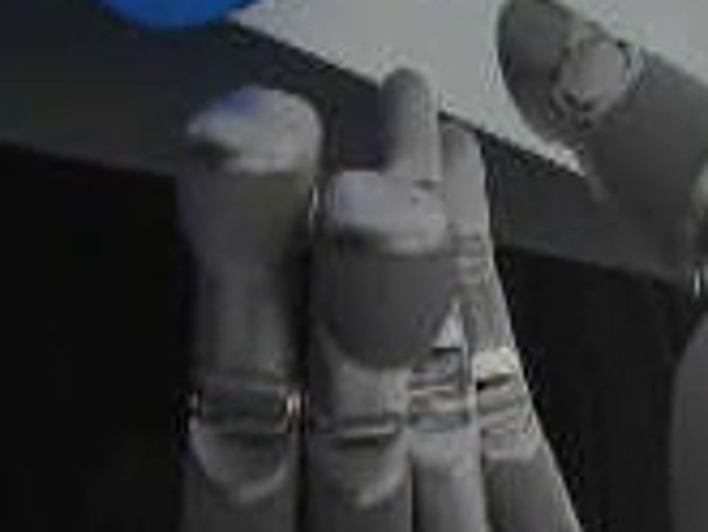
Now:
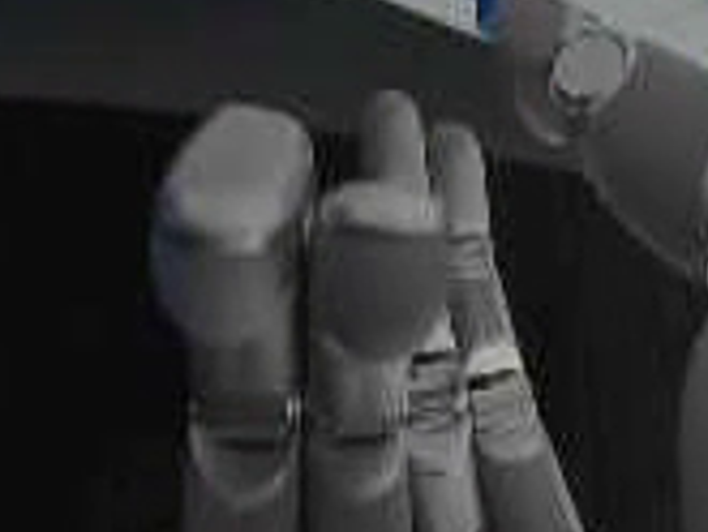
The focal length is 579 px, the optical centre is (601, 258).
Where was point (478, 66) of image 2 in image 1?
[520, 172]
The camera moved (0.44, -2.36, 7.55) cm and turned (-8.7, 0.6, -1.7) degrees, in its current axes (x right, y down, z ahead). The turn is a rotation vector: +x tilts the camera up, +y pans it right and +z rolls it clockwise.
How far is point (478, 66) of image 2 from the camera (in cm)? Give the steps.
Match in image 1: (520, 172)
Lens distortion: too large to triangulate
Depth ≈ 23.1 cm
